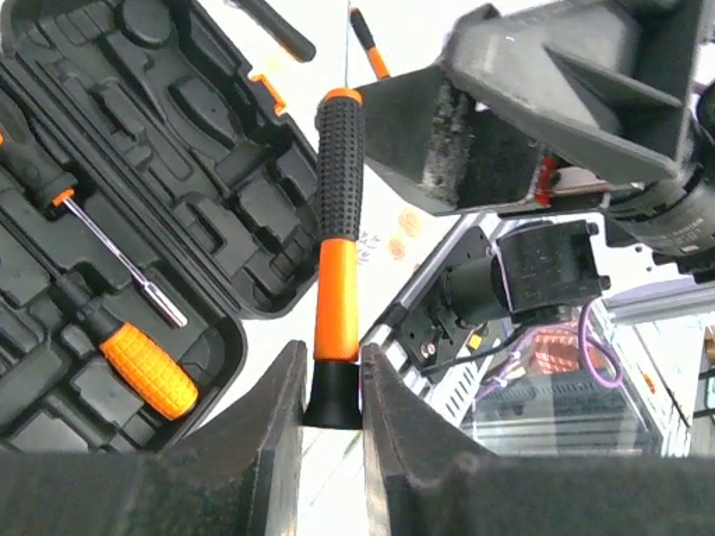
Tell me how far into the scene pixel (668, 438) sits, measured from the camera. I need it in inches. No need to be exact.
34
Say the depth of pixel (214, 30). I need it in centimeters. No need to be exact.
40
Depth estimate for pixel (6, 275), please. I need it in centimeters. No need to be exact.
27
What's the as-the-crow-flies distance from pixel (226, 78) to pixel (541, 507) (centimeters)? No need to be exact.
42
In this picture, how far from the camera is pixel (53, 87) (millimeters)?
308
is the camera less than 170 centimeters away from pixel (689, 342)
Yes.
